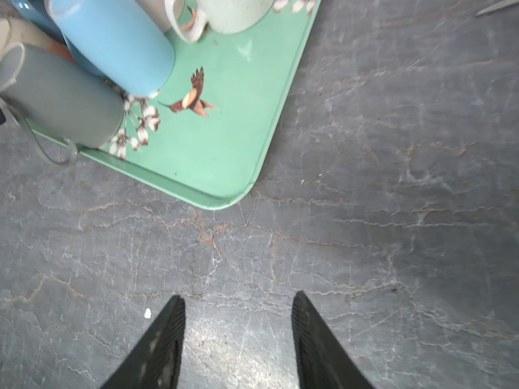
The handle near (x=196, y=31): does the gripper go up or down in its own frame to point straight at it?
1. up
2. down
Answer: 1.
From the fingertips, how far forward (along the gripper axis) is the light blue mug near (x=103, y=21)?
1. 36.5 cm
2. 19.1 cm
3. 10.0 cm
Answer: 2.
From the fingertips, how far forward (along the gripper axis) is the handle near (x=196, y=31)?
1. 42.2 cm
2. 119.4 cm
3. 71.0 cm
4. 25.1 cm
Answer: 4.
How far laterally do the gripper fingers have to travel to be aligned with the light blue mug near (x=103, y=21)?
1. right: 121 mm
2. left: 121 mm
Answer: 2.
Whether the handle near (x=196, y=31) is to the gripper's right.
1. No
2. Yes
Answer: 1.
